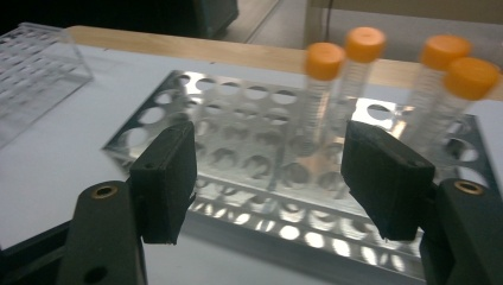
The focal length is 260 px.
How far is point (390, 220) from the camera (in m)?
0.075
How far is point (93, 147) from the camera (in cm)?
28.1
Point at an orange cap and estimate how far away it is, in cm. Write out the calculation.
Location: (446, 48)
Edge pixels: (440, 69), (451, 35)
Apparent size = √((451 − 440)² + (69 − 35)²) = 36 px
Real size ≈ 2.0 cm
Distance = focal length × real size ÷ apparent size = 260 × 2.0 ÷ 36 = 14.4 cm
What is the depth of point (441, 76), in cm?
14.3
